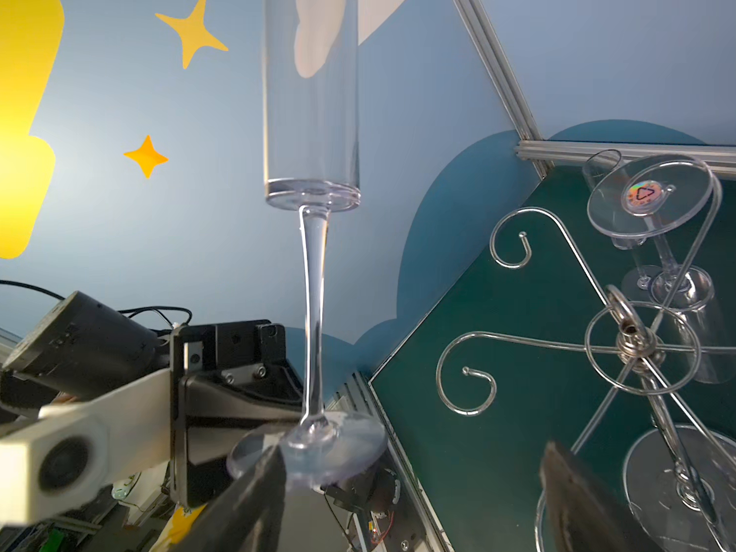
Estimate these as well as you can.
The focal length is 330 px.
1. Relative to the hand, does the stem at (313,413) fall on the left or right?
Left.
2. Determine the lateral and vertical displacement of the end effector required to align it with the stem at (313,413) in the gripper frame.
4.1cm left, 3.6cm down.
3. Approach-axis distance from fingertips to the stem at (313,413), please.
4.7cm.
